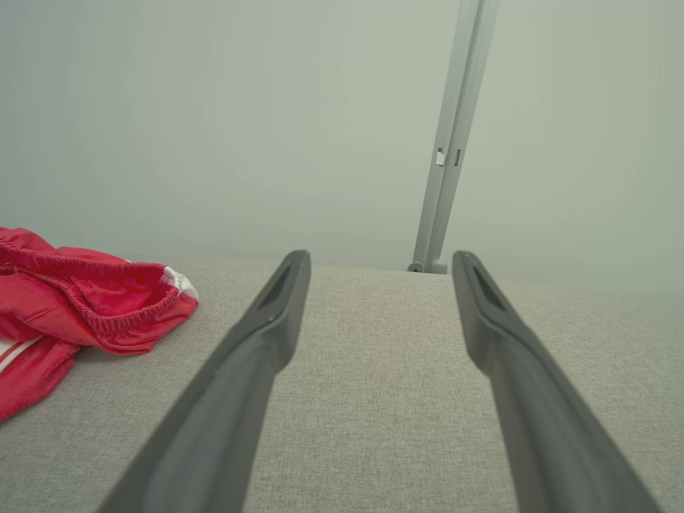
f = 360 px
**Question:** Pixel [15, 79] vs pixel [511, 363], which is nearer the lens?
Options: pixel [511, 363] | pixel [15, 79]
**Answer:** pixel [511, 363]

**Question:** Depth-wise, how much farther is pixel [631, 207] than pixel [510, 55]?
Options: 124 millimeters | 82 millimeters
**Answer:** 124 millimeters

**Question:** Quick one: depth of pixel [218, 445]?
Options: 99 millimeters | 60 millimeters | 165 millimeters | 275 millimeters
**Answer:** 60 millimeters

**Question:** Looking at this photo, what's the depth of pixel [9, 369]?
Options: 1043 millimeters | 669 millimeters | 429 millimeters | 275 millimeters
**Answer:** 275 millimeters

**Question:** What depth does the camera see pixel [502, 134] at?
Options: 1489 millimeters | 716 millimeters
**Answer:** 716 millimeters

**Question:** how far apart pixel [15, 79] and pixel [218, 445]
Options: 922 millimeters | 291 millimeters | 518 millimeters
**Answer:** 922 millimeters

